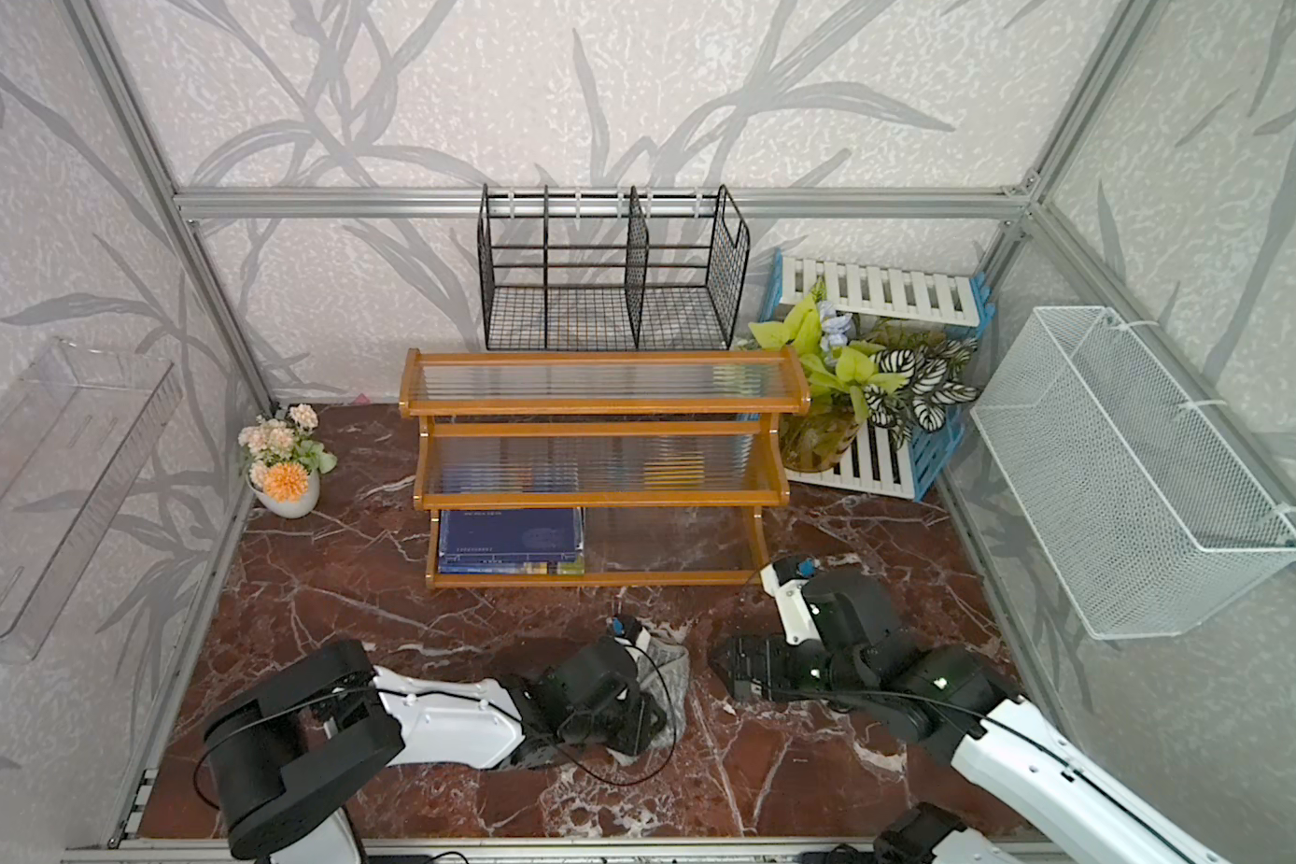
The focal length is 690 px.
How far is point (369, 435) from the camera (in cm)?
119.3
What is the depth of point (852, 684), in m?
0.62
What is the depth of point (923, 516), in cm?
108.0
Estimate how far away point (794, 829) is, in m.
0.80
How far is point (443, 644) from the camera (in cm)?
94.0
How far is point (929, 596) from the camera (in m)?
0.99
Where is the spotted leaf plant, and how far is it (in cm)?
(934, 385), 89.9 cm
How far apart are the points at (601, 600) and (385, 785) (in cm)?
36.6
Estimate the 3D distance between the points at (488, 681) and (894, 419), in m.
0.62
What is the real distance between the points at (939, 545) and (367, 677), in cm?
90.1
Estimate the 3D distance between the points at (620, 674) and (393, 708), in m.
0.26
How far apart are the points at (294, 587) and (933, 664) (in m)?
0.82
